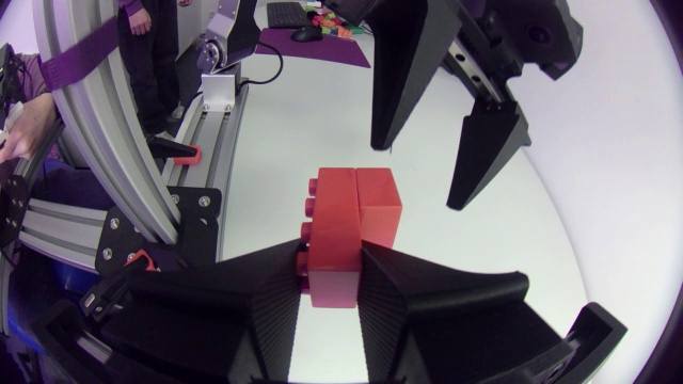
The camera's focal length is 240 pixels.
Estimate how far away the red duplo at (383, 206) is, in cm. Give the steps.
Physical size ≈ 2.2 cm
Endpoints: (359, 209), (401, 205)
Apparent size = sqrt((401 - 359)^2 + (209 - 205)^2) = 42 px
Distance from the camera = focal length * physical size / apparent size = 240 * 2.2 / 42 = 12.6 cm
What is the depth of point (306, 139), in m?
0.417
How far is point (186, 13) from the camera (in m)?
1.546
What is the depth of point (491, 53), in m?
0.108
